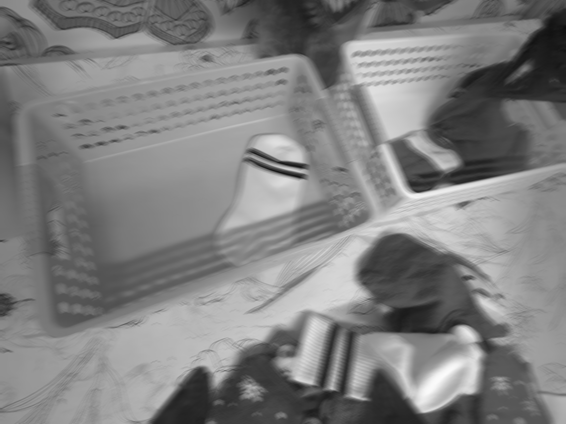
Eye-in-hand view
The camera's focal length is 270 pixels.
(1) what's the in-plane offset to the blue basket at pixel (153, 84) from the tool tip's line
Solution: Translate 141 mm left and 90 mm up.
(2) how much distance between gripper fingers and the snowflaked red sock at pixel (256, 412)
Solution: 184 mm, roughly.
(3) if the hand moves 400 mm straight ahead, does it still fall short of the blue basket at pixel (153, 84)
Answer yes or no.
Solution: No
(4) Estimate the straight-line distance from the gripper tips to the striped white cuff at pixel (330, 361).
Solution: Close to 178 mm.
